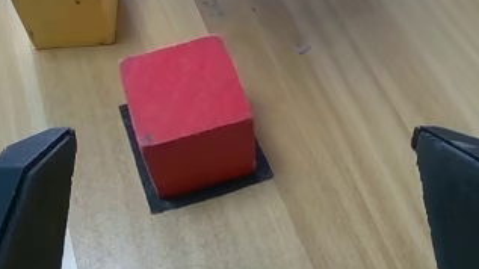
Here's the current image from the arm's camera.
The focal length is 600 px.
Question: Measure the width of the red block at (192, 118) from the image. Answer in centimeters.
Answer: 4

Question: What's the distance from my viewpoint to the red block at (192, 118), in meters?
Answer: 0.21

